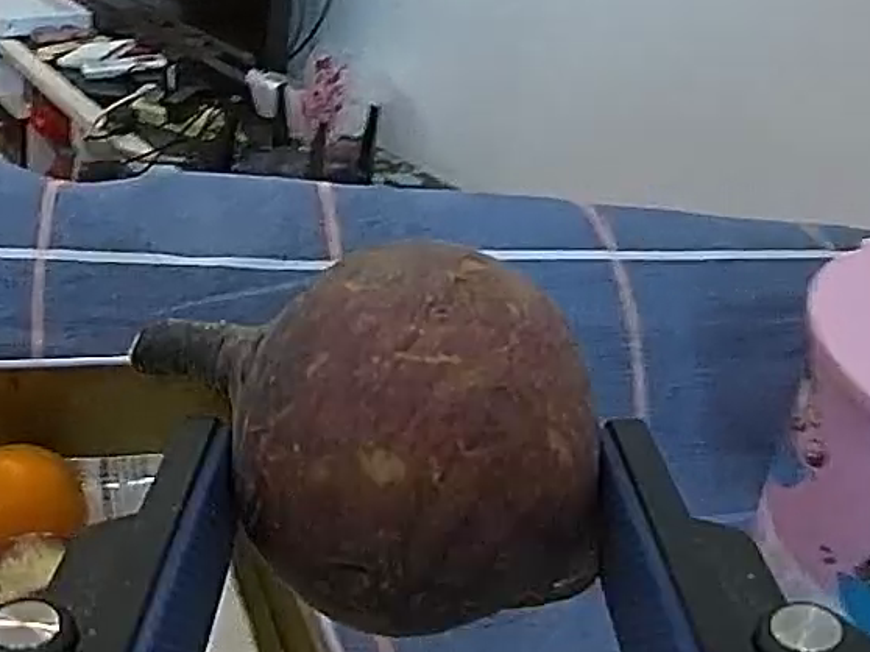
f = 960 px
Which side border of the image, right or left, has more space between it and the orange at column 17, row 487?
right
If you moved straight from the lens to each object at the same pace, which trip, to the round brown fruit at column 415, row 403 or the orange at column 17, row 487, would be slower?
the orange
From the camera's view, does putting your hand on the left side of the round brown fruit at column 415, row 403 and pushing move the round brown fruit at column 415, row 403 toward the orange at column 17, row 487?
no
